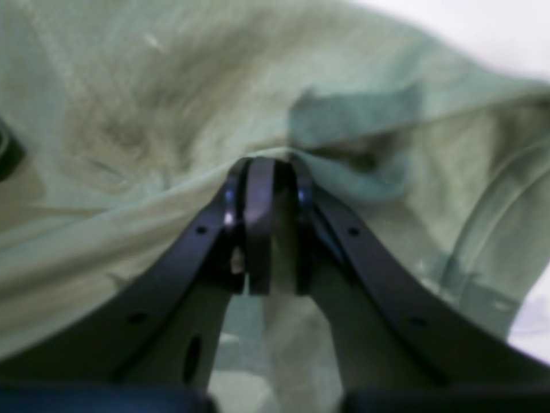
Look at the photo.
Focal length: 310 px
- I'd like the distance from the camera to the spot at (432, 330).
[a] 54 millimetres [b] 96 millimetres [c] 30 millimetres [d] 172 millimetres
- a
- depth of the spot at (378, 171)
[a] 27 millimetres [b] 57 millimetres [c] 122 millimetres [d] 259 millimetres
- c
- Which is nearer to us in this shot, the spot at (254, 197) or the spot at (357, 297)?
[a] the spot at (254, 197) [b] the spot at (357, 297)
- b
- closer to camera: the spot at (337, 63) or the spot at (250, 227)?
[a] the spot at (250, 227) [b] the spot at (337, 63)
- a
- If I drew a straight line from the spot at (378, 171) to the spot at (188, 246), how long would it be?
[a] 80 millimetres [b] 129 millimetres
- a
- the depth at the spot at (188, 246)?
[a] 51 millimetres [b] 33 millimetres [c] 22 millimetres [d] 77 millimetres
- d
